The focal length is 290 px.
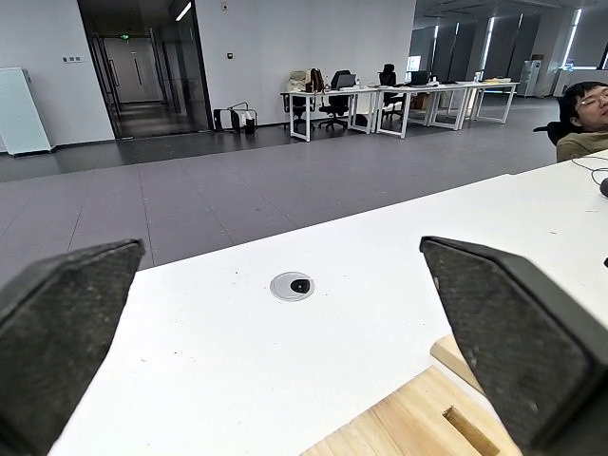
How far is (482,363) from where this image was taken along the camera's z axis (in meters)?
0.069

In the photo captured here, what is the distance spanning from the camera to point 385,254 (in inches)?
18.66

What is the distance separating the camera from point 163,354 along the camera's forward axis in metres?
0.301

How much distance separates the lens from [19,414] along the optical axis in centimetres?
4.9

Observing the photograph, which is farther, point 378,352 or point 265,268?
point 265,268

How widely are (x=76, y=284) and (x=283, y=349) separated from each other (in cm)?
26.4

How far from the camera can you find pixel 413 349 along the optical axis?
0.990ft

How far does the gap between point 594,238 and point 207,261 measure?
668mm

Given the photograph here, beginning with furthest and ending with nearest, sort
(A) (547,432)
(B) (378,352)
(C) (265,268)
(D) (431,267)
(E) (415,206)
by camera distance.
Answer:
1. (E) (415,206)
2. (C) (265,268)
3. (B) (378,352)
4. (D) (431,267)
5. (A) (547,432)

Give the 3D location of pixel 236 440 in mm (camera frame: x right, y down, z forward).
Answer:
(-52, 157, 227)

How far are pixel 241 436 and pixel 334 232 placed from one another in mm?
378

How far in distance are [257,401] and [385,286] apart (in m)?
0.225

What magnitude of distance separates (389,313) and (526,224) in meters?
0.408

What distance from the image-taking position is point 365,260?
18.00 inches

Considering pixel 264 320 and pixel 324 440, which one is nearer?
pixel 324 440

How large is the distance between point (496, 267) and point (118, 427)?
0.299 meters

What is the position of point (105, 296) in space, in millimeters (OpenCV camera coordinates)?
(-52, 15, 77)

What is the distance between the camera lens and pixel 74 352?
0.213 ft

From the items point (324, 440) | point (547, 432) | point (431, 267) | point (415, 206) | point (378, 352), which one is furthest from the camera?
point (415, 206)

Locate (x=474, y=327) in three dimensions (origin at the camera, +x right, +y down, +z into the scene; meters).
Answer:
(0.042, 0.021, 0.071)

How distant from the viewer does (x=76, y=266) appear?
0.066 m

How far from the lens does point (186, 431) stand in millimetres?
232

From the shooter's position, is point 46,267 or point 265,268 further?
point 265,268
